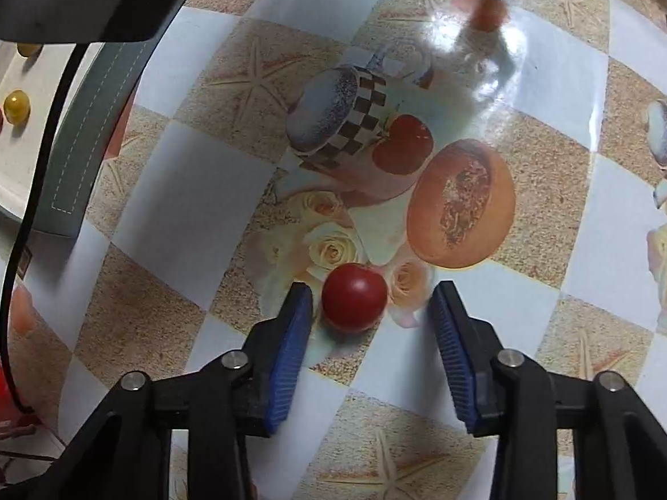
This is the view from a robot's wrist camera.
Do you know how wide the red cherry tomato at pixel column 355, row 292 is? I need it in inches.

0.8

